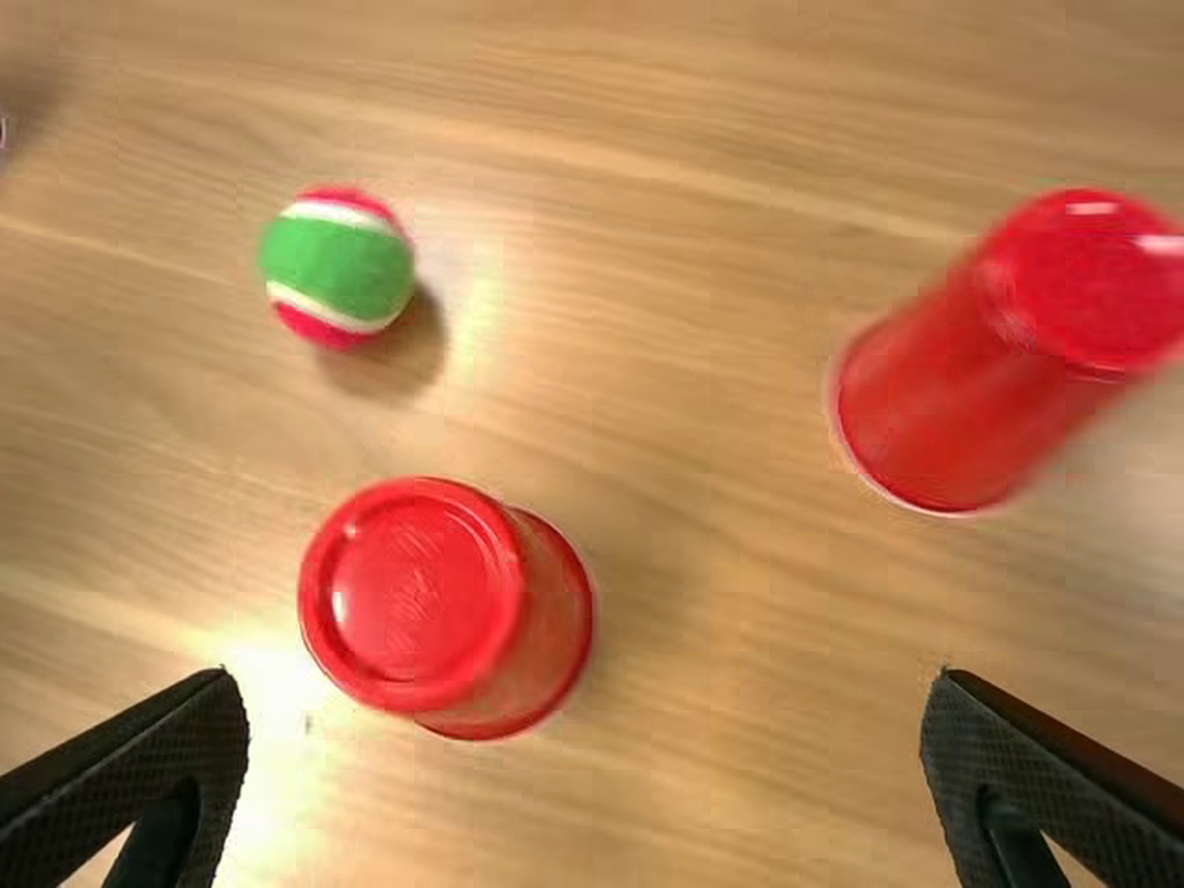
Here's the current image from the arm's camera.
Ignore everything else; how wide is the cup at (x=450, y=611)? About 6.0cm.
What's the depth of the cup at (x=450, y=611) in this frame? About 18.8cm.
